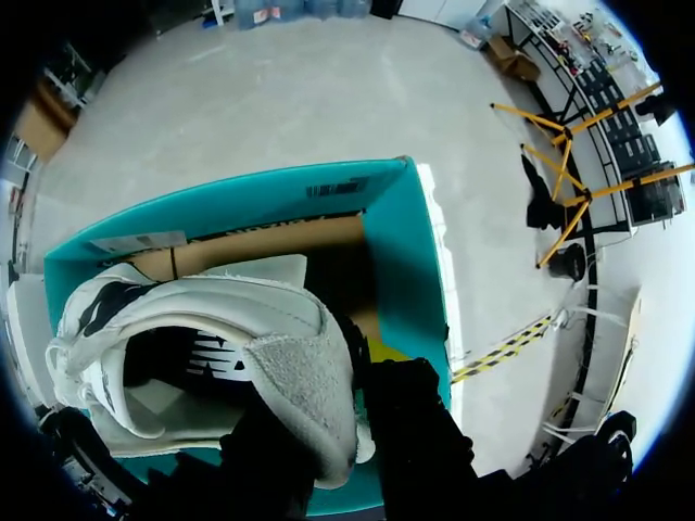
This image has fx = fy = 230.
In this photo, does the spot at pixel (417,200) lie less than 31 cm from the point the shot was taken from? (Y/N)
Y
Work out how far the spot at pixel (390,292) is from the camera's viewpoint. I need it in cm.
21.4 cm
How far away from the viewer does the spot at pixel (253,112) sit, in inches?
40.1 in
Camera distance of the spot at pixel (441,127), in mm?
1176 mm
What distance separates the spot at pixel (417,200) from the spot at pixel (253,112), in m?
1.305 m
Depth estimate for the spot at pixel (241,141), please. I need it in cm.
100.3 cm
